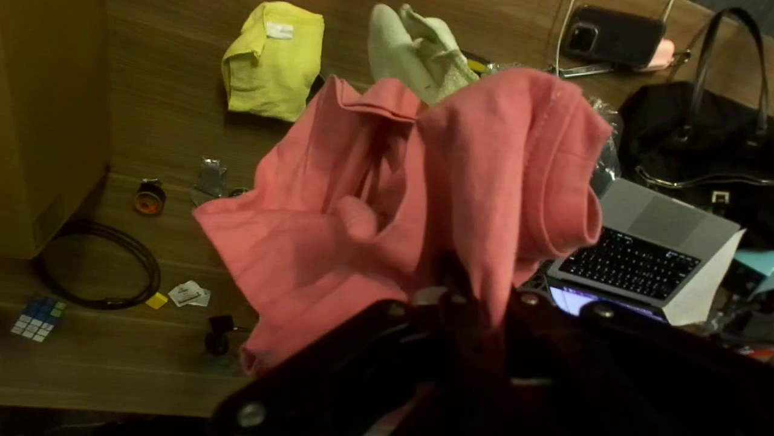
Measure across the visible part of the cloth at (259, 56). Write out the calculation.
Real span ≈ 12.9 cm
Edge pixels: (227, 50), (319, 67)
Apparent span = √((319 − 227)² + (67 − 50)²) = 94 px
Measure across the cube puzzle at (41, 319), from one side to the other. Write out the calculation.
Real span ≈ 6.2 cm
Edge pixels: (24, 309), (53, 327)
Apparent span = √((53 − 24)² + (327 − 309)²) = 34 px
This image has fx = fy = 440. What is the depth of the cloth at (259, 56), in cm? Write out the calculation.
Distance = focal length × real span ÷ apparent span = 440 × 12.9 ÷ 94 = 60.4 cm
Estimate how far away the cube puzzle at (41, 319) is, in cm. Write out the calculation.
Distance = focal length × real span ÷ apparent span = 440 × 6.2 ÷ 34 = 80.2 cm
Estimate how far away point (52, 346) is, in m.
0.951
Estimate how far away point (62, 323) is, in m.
0.919
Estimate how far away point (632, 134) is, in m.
0.791
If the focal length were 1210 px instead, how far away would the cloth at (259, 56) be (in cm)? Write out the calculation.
Distance = focal length × real span ÷ apparent span = 1210 × 12.9 ÷ 94 = 166.1 cm
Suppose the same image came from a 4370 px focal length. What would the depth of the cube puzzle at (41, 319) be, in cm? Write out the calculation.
Distance = focal length × real span ÷ apparent span = 4370 × 6.2 ÷ 34 = 796.9 cm
